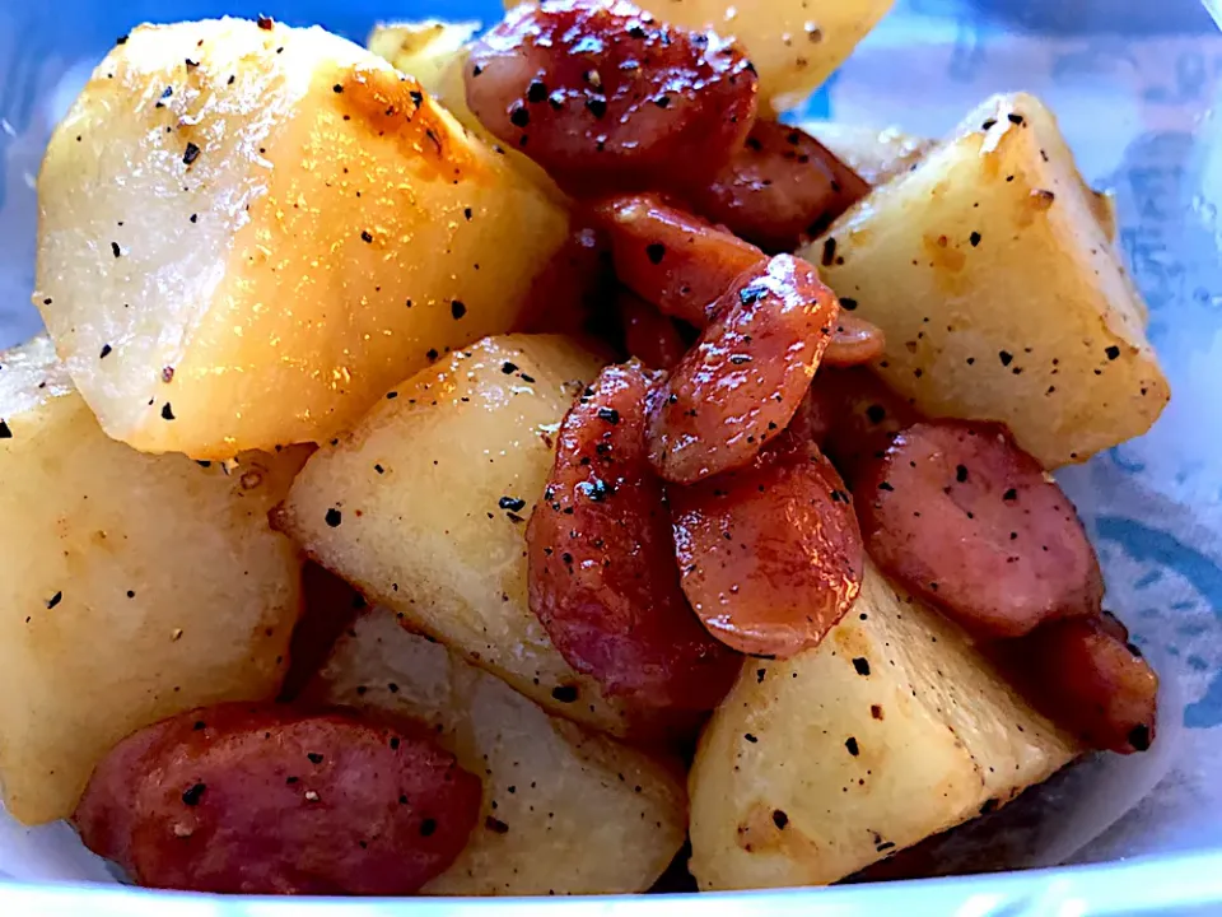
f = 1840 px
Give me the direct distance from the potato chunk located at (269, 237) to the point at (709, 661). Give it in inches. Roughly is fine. 2 in.
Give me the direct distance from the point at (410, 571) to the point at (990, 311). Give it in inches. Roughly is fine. 2 in.
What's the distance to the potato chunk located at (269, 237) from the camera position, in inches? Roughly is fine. 5 in.
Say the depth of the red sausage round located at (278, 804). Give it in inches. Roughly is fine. 5 in.
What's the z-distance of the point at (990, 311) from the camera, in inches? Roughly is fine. 6 in.
